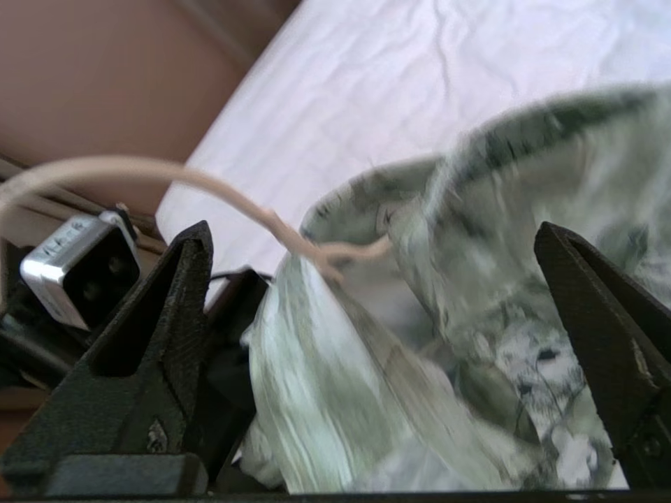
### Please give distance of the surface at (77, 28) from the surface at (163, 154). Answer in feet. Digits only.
1.7

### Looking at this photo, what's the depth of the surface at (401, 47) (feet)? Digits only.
2.3

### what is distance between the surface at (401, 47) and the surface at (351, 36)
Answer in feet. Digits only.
0.4

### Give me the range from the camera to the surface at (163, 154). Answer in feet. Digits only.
5.8

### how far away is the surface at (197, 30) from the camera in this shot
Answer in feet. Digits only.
5.1

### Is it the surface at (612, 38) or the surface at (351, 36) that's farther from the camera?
surface at (351, 36)

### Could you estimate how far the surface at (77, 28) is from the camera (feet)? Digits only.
4.5

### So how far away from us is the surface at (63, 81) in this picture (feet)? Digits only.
4.7

